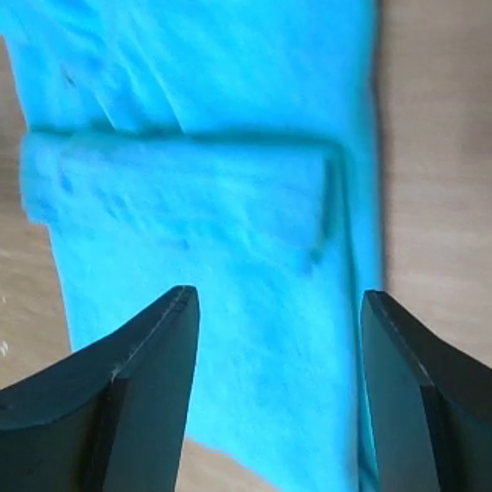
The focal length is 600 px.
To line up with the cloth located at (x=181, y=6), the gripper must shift left.
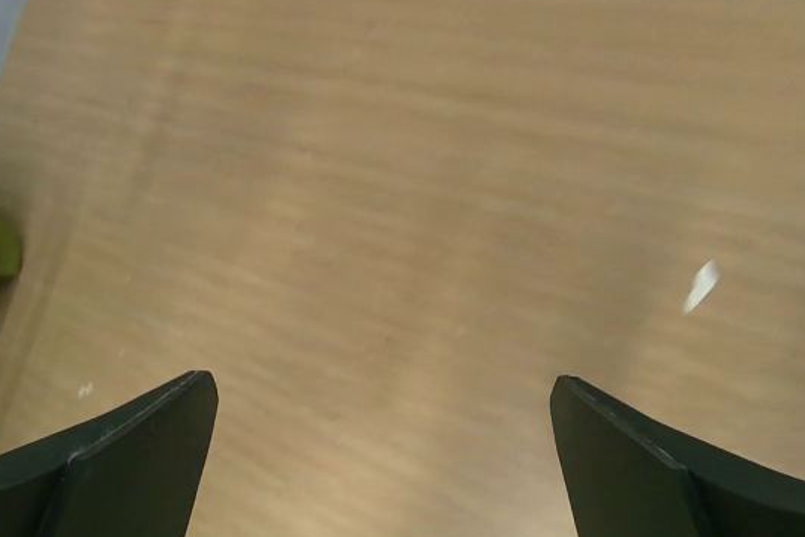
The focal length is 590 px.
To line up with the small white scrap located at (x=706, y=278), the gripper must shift right.
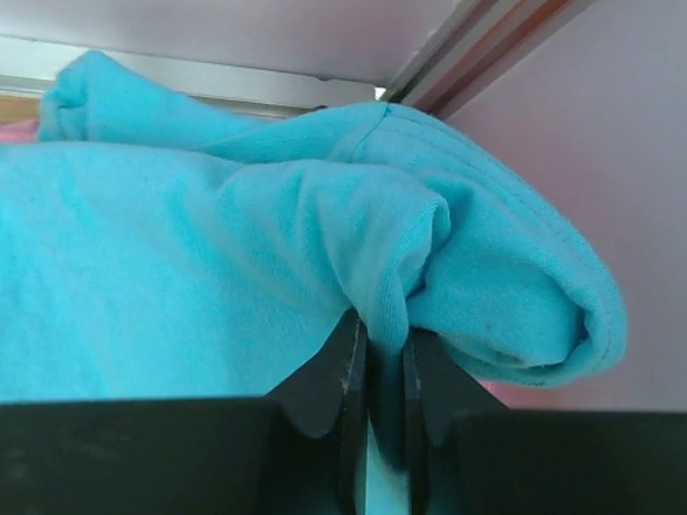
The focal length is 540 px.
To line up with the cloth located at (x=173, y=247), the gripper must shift left.
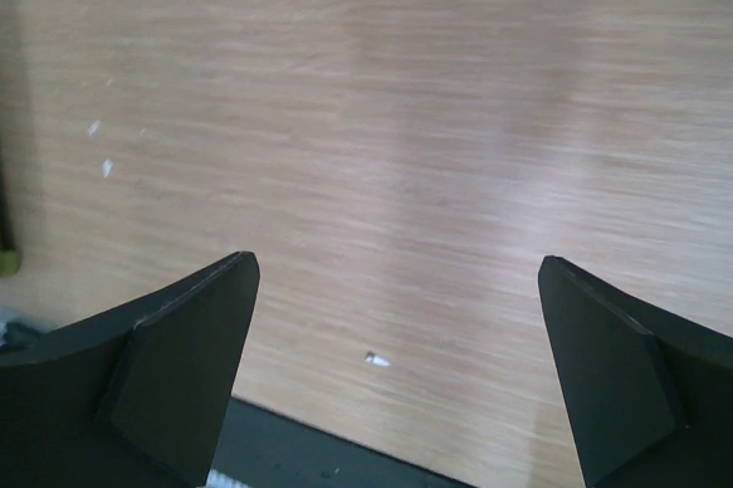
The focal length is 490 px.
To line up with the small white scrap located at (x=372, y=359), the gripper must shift left.
